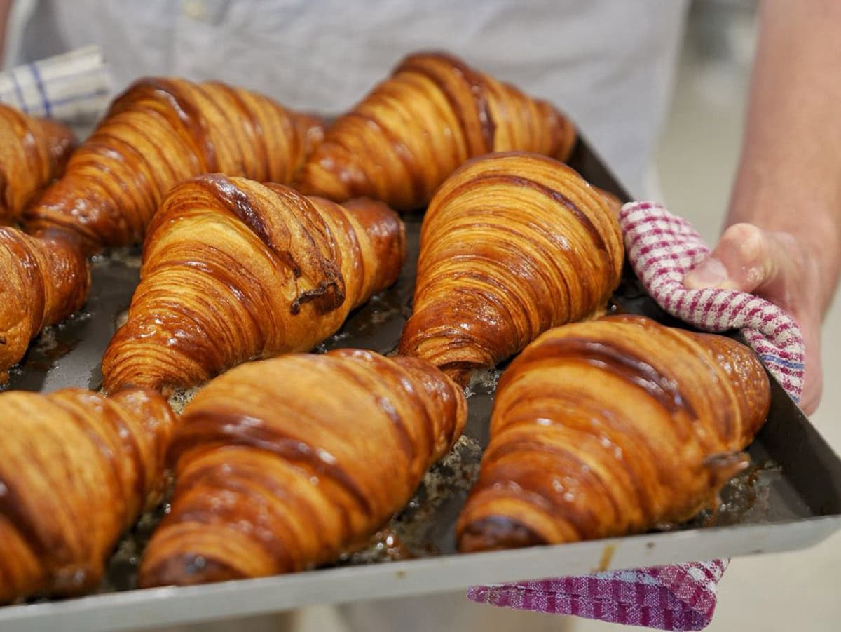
1. depth check: the surface at (511, 291) vs the croissant @ (298, 463), which is farther
the surface at (511, 291)
2. how far is it the surface at (151, 450) to the croissant @ (298, 463)
[cm]
7.0 centimetres
3. What's the z-distance of the surface at (375, 505) from the camera? [cm]
59.5 centimetres
4. distance from the surface at (511, 291) to the surface at (375, 505)? [cm]
14.9 centimetres
5. So how far away from us is the surface at (383, 416) in this picture? [cm]
60.2 centimetres
6. How far off is the surface at (151, 450) from whoever took this picture? [cm]
61.2 centimetres
